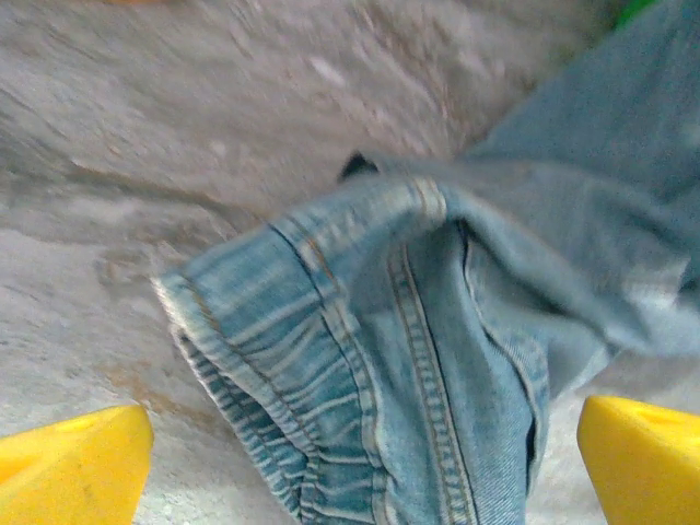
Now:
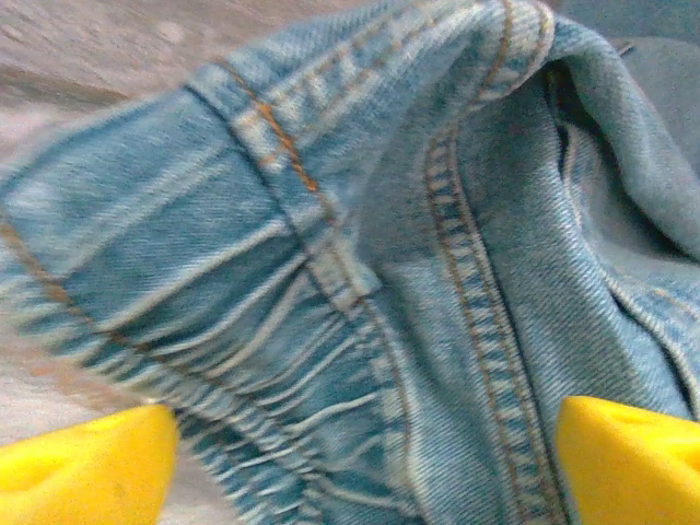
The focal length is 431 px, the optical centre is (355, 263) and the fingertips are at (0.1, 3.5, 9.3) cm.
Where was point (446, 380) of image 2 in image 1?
[398, 384]
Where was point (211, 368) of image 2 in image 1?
[267, 370]
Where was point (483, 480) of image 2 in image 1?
[419, 443]
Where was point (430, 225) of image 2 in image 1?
[391, 293]
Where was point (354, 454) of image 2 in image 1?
[342, 432]
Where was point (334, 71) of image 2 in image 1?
[343, 223]
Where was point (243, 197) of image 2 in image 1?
[298, 281]
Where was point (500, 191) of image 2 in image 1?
[431, 273]
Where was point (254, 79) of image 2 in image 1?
[306, 225]
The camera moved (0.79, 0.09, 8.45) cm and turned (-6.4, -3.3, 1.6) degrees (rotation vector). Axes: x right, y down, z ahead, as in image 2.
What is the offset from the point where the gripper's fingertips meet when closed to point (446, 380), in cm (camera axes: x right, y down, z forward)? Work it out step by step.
In image 1: (398, 384)
Lens distortion: small
With the camera's turn undone = (398, 384) rotated by (6.4, 3.3, -1.6) degrees = (425, 333)
Parallax in y = 333 - 380 = -47 px
Pixels from centre = 333 - 263 = 70 px
Depth = (focal length × move down - pixels from centre × move ahead) / parallax = (431 × 0.09 - 70 × 8.45) / (-47) = (38.79 - 591.5) / (-47) = -552.71 / (-47) = 11.8 cm
Right of the camera = (x - centre x) × depth / focal length = (446 - 355) × 11.8 / 431 = 2.5 cm
Down from the camera = (y - centre y) × depth / focal length = (380 - 263) × 11.8 / 431 = 3.2 cm
From the fingertips = (right, down, depth) - fingertips = (2.5, 3.2, 11.8) - (0.1, 3.5, 9.3) = (2.4, -0.3, 2.5) cm
Between the fingers? no
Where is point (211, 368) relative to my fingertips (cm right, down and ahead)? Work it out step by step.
In image 1: (267, 370)
Lens distortion: small
With the camera's turn undone = (267, 370) rotated by (6.4, 3.3, -1.6) degrees = (296, 321)
Parallax in x = 296 - 211 = 85 px
Pixels from centre = 296 - 355 = -59 px
Depth = (focal length × move right - pixels from centre × move ahead) / parallax = (431 × 0.79 - (-59) × 8.45) / 85 = (340.49 - (-498.55)) / 85 = 839.04 / 85 = 9.9 cm
Right of the camera = (x - centre x) × depth / focal length = (211 - 355) × 9.9 / 431 = -3.3 cm
Down from the camera = (y - centre y) × depth / focal length = (368 - 263) × 9.9 / 431 = 2.4 cm
From the fingertips = (right, down, depth) - fingertips = (-3.3, 2.4, 9.9) - (0.1, 3.5, 9.3) = (-3.4, -1.1, 0.6) cm
Between the fingers? maybe
